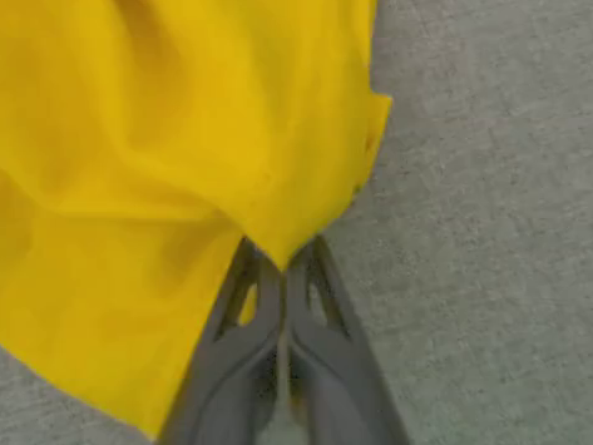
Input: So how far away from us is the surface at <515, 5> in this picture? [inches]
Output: Roughly 6.0 in.
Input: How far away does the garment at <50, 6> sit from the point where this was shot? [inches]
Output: Depth: 5.0 in.
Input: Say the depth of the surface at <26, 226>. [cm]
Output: I'd say 13.1 cm.
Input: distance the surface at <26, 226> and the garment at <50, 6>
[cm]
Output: It's about 4.7 cm.
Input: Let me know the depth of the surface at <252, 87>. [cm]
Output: Roughly 11.7 cm.
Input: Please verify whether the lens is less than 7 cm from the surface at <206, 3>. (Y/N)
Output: N
